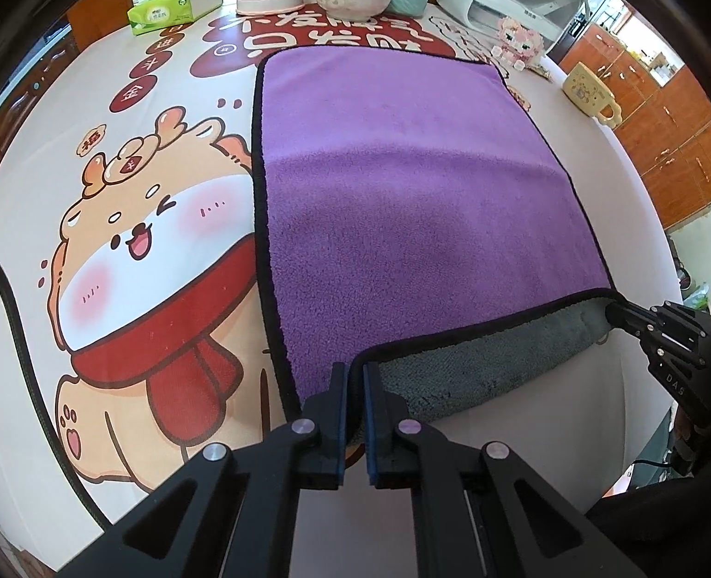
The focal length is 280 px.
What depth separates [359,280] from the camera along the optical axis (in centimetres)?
14.4

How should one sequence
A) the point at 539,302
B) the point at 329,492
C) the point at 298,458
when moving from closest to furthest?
the point at 298,458, the point at 329,492, the point at 539,302

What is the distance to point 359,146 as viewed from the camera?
0.558 ft

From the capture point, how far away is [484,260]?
0.164m

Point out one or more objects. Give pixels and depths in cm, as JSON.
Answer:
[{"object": "purple towel", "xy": [406, 195], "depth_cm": 16.5}, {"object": "tablecloth", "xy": [133, 245], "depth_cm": 13.0}]

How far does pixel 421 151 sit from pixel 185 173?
16.0 cm

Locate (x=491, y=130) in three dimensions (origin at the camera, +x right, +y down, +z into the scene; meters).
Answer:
(0.124, -0.145, 0.208)

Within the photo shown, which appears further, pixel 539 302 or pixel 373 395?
pixel 539 302

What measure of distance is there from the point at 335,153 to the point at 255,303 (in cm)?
10.5

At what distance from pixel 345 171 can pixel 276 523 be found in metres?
0.169

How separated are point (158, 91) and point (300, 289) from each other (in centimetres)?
24.7

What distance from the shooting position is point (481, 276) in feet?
0.524

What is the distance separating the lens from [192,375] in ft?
0.392

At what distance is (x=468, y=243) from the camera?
165mm

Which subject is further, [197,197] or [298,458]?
[197,197]

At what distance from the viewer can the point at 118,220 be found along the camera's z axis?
0.132 meters

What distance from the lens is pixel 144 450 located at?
0.101 meters

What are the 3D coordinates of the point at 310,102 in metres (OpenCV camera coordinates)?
(-0.033, -0.139, 0.177)
